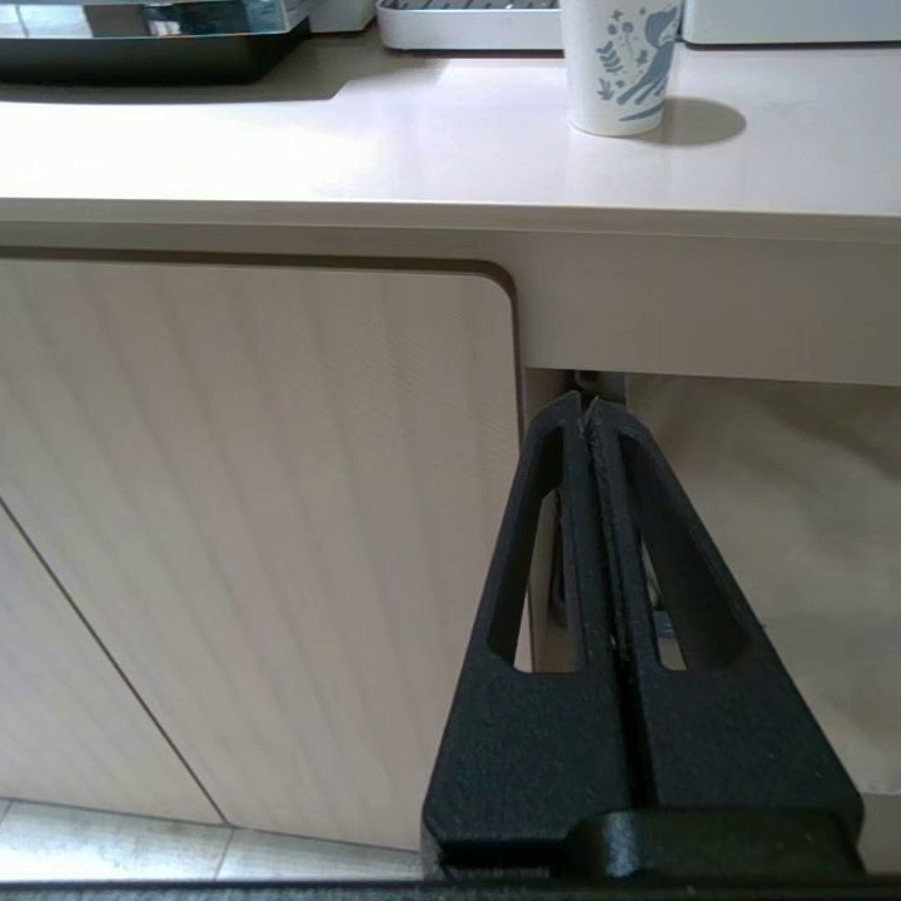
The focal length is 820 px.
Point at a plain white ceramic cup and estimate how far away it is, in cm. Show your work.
Pixel: (628, 101)
Opposite edges: (566, 68), (670, 68)
Size in the image = 670 - 566 = 104 px
Real size ≈ 5.6 cm
Distance = focal length × real size / size in the image = 820 × 5.6 / 104 = 44.2 cm
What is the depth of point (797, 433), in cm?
70.5
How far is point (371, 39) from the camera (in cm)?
60.6
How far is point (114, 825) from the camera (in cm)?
107.4
